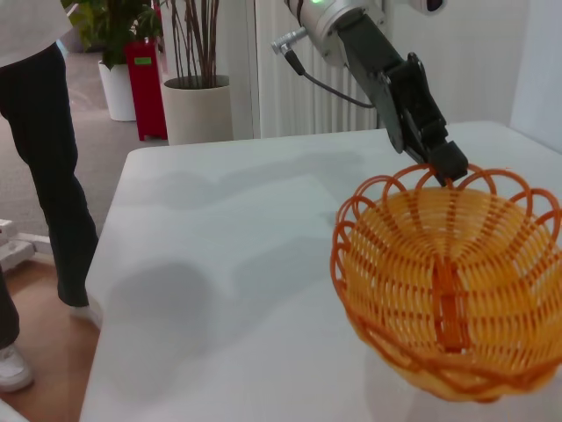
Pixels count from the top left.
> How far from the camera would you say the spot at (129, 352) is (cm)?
38 centimetres.
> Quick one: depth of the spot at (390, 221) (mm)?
370 millimetres.
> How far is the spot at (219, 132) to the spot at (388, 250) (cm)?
180 centimetres.
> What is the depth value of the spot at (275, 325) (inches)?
16 inches.
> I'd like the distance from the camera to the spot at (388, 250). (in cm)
36 centimetres.
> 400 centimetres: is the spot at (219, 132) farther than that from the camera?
No.
